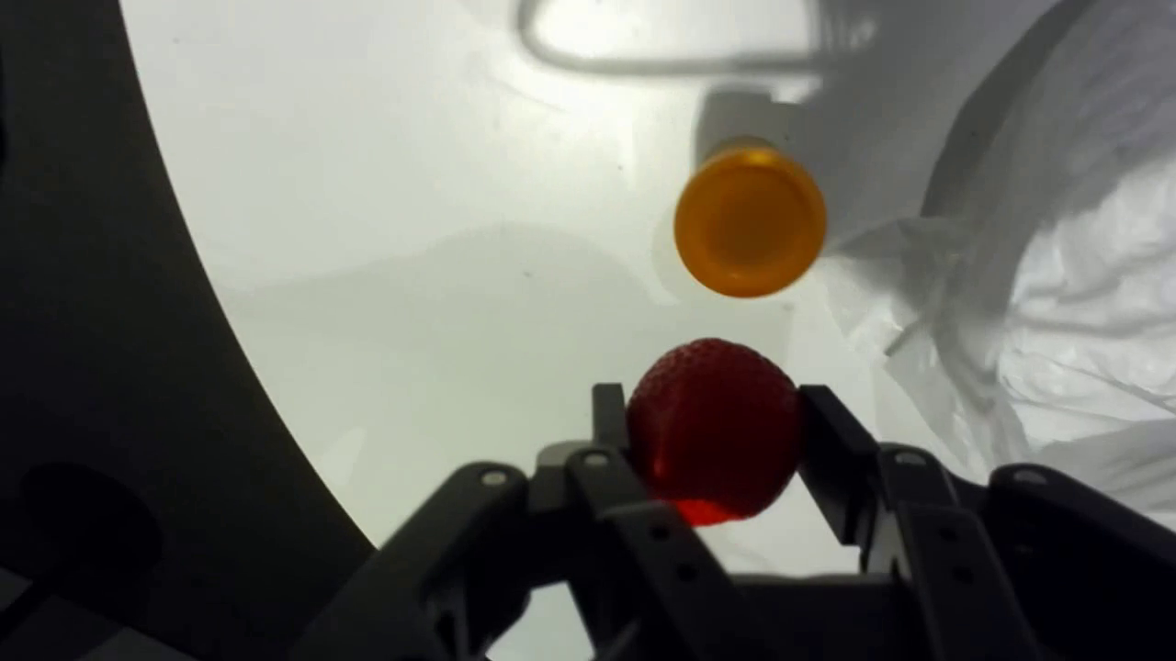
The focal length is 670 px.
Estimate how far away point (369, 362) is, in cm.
34.9
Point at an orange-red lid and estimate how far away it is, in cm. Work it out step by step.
Position in the image: (749, 218)
Edges: (698, 280), (800, 166)
Size in the image = √((800 − 698)² + (280 − 166)²) = 153 px
Physical size ≈ 5.0 cm
Depth = focal length × physical size / size in the image = 670 × 5.0 / 153 = 21.9 cm
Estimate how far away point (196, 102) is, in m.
0.30
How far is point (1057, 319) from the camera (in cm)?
26.7
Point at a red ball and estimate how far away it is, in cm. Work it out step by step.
Position in the image: (712, 402)
Edges: (643, 376), (786, 484)
Size in the image = √((786 − 643)² + (484 − 376)²) = 179 px
Physical size ≈ 3.9 cm
Depth = focal length × physical size / size in the image = 670 × 3.9 / 179 = 14.6 cm
